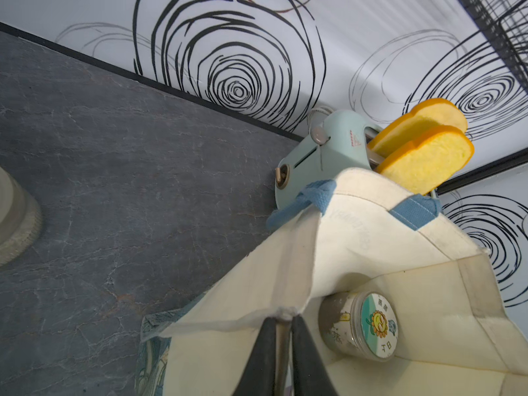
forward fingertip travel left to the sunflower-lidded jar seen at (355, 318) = 14.0 centimetres
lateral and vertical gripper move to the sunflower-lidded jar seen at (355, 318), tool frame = right 10.0 centimetres / down 18.3 centimetres
